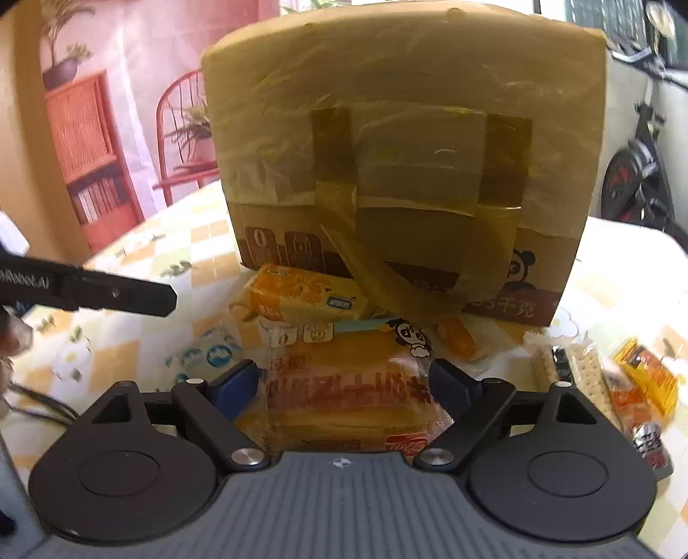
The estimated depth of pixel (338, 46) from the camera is 15.1 cm.
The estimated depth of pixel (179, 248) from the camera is 37.4 cm.
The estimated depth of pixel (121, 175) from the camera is 76.0 cm.
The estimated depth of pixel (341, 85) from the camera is 16.6 cm.
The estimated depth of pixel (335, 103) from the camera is 17.5 cm.
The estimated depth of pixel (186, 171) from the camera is 91.3 cm.
